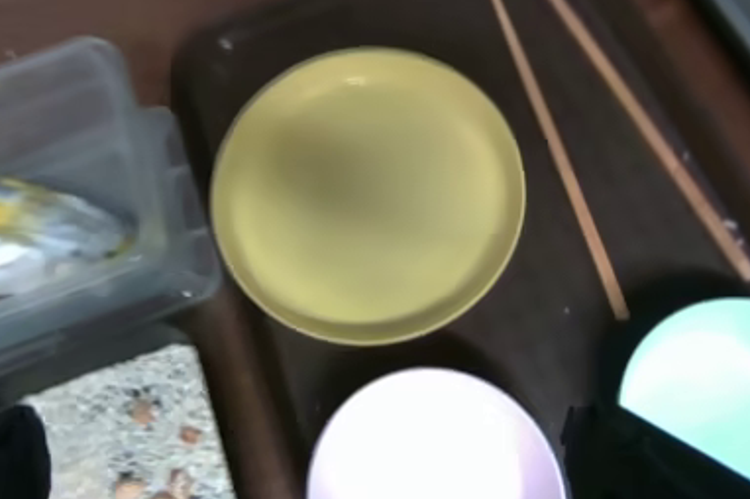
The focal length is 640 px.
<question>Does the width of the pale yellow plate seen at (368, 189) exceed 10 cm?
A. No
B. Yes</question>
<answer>B. Yes</answer>
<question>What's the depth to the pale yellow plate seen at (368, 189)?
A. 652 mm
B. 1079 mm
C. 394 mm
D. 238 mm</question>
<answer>C. 394 mm</answer>
